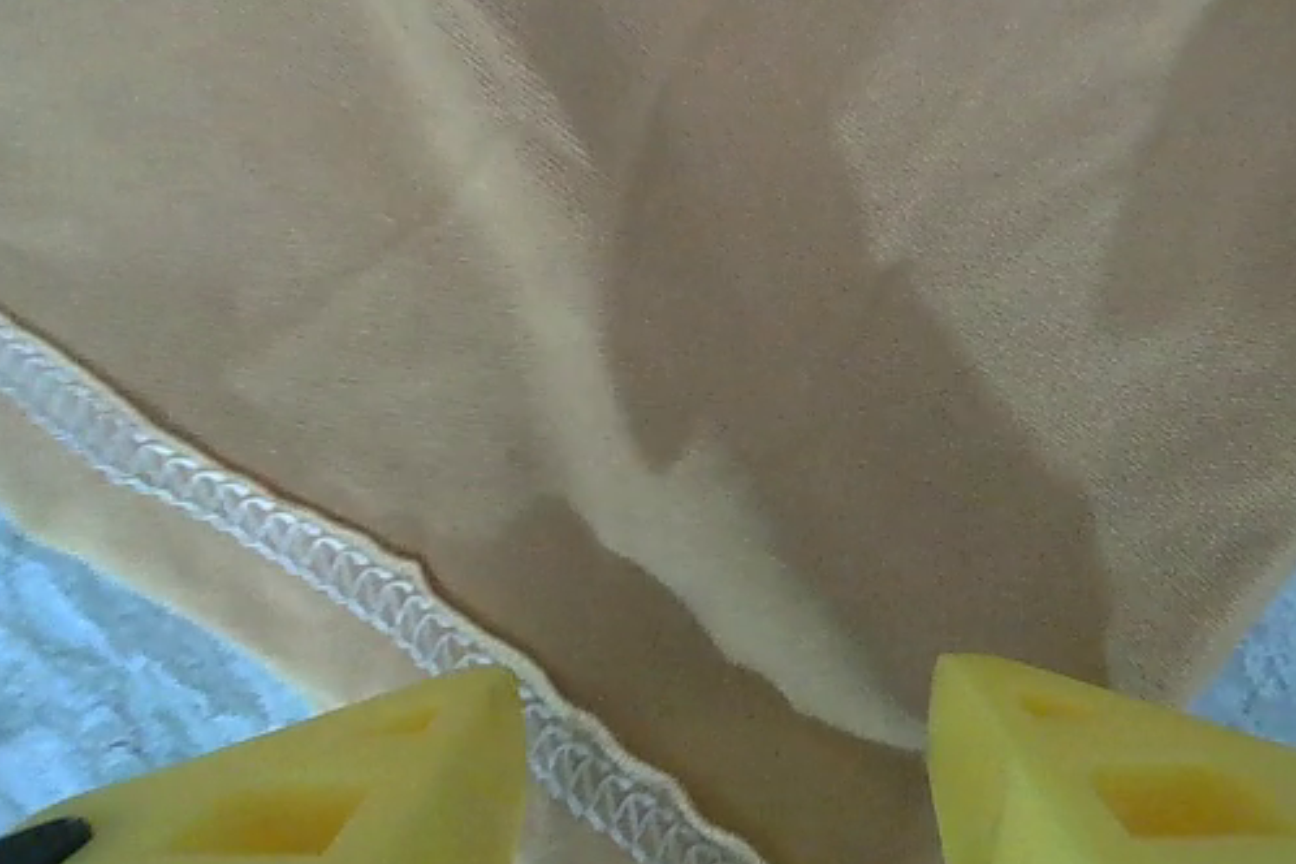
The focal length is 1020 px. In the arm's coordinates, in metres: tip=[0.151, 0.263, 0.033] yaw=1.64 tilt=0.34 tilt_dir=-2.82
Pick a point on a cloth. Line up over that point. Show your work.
Cloth: at (797, 196)
Where the gripper would land: (742, 625)
Offset right in the image ≈ 0.007 m
Offset up in the image ≈ 0.047 m
Image right, in the arm's axes = (cos(yaw), sin(yaw)) = (cos(1.64), sin(1.64)) = (-0.069, 0.998)
Image up, in the arm's axes = (-sin(yaw), cos(yaw)) = (-0.998, -0.069)
Move = offset right × image right + offset up × image up = 0.007 × (-0.069, 0.998) + 0.047 × (-0.998, -0.069) = (-0.047, 0.004) m
Goal = tip + move = (0.151, 0.263) + (-0.047, 0.004) = (0.104, 0.267) m
Length of the move = √((-0.047)² + 0.004²) = 0.047 m
Lined up already (within 0.02 m)? 0.047 ≥ 0.02, so no
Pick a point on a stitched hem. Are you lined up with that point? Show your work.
Stitched hem: at (618, 795)
Where the gripper would land: (742, 625)
Offset right in the image ≈ -0.014 m
Offset up in the image ≈ -0.021 m
Image right, in the arm's axes = (cos(yaw), sin(yaw)) = (cos(1.64), sin(1.64)) = (-0.069, 0.998)
Image up, in the arm's axes = (-sin(yaw), cos(yaw)) = (-0.998, -0.069)
Move = offset right × image right + offset up × image up = -0.014 × (-0.069, 0.998) + (-0.021) × (-0.998, -0.069) = (0.022, -0.013) m
Goal = tip + move = (0.151, 0.263) + (0.022, -0.013) = (0.173, 0.250) m
Length of the move = √(0.022² + (-0.013)²) = 0.026 m
Lined up (within 0.02 m)? 0.026 ≥ 0.02, so no
